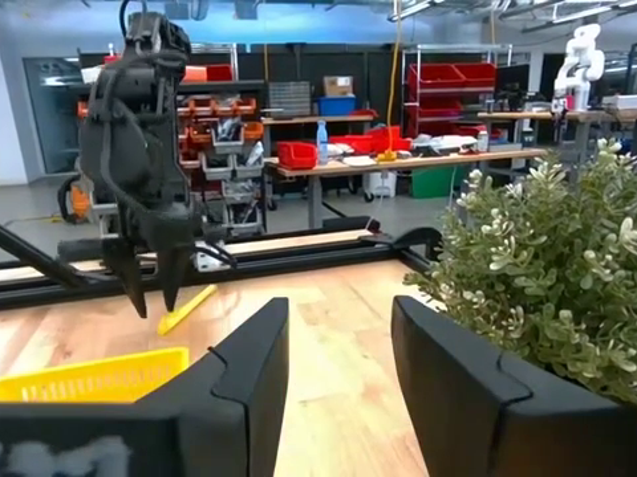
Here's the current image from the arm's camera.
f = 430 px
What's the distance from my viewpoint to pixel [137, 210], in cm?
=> 40.9 cm
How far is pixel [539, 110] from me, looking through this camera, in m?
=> 3.727 m
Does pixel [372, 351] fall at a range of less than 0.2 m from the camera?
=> no
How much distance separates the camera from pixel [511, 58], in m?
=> 5.184 m
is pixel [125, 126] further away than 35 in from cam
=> no
